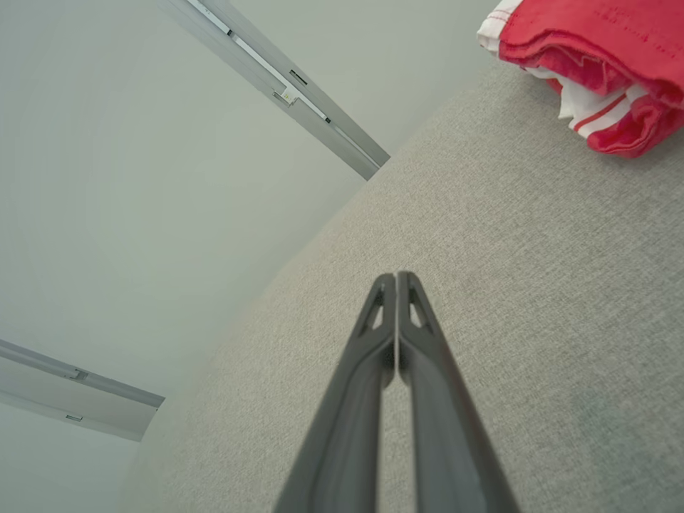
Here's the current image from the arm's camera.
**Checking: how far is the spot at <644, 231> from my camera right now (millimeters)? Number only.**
143

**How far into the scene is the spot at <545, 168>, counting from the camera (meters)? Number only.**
0.205

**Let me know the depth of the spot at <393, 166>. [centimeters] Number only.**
40.9

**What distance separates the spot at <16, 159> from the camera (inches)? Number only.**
28.2

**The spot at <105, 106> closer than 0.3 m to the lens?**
No

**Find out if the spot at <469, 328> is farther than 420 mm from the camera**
No

